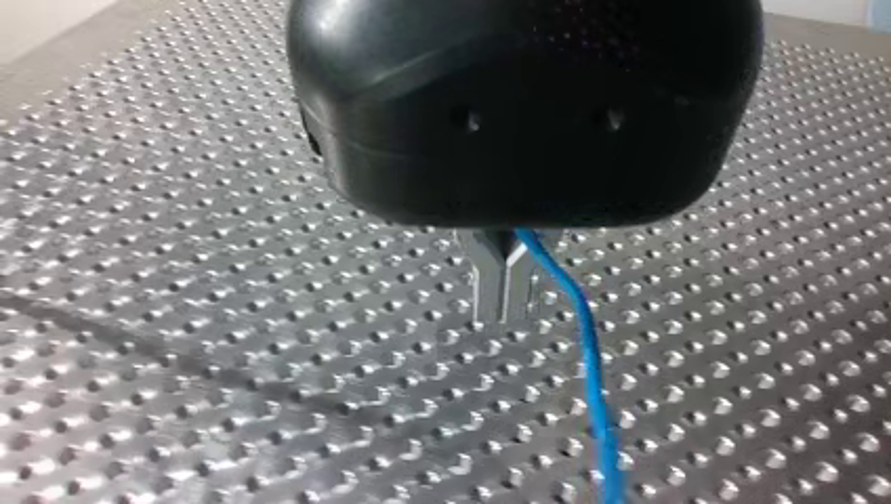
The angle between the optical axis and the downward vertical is 48°.
